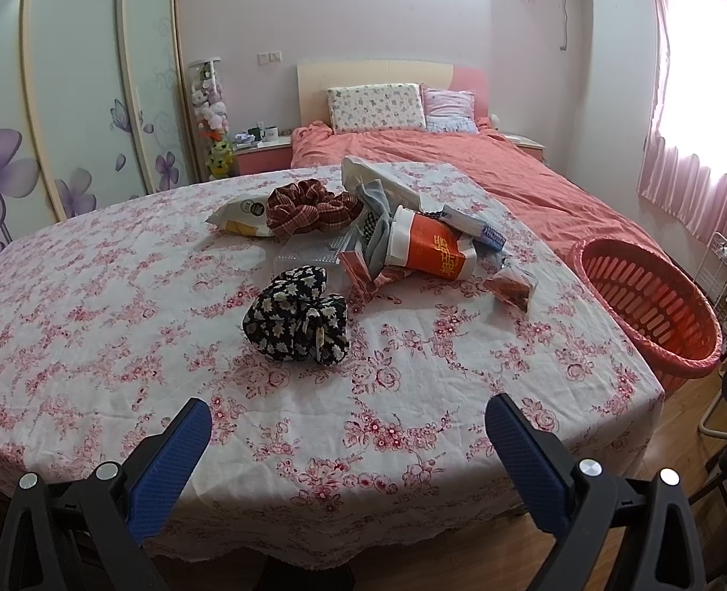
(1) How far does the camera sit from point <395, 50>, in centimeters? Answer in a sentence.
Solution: Point <395, 50> has a depth from the camera of 206 centimeters.
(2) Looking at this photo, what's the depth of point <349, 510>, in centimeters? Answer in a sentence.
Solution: The camera sees point <349, 510> at a depth of 16 centimeters.
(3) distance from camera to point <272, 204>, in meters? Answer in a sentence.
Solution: The camera is separated from point <272, 204> by 0.33 meters.
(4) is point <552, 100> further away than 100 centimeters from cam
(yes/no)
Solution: Yes
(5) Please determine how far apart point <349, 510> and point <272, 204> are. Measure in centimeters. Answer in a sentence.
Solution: As the crow flies, point <349, 510> to point <272, 204> is 29 centimeters.
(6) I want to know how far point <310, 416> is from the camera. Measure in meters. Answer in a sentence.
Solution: Looking through the camera, point <310, 416> is about 0.20 meters away.
